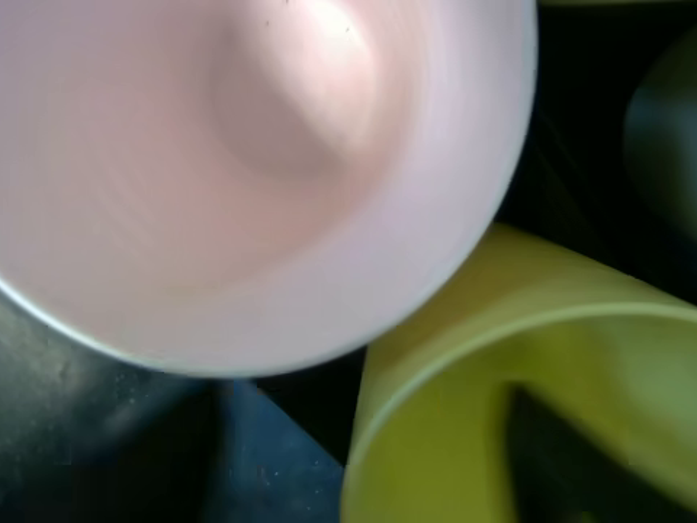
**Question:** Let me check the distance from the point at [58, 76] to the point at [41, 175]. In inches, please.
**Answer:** approximately 0.7 inches

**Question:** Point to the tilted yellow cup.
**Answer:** [583, 384]

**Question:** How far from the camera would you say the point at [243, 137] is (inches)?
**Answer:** approximately 5.0 inches

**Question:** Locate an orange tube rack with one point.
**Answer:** not found

